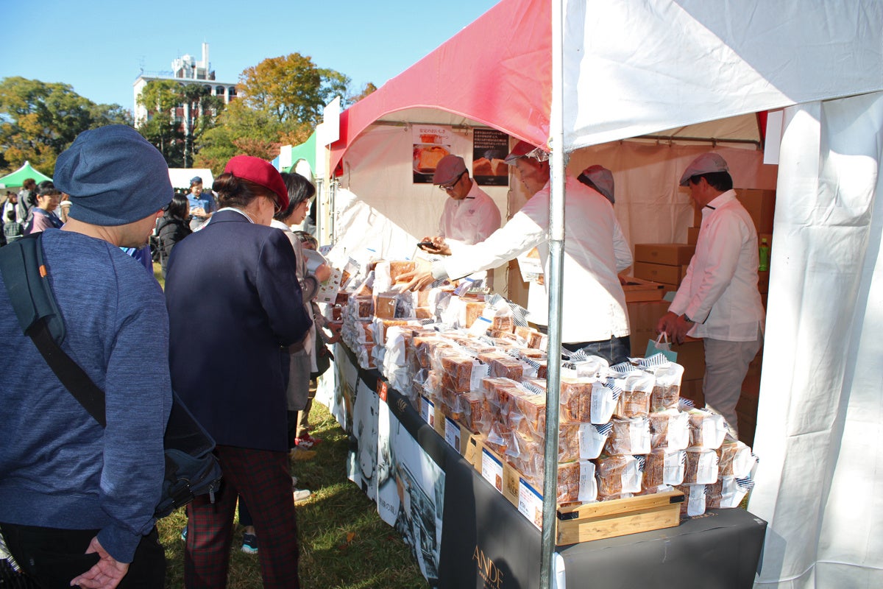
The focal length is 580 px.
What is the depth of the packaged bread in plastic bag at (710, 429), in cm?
185.5
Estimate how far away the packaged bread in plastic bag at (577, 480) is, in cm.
168.6
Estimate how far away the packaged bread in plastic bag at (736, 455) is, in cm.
194.6
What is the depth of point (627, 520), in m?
1.738
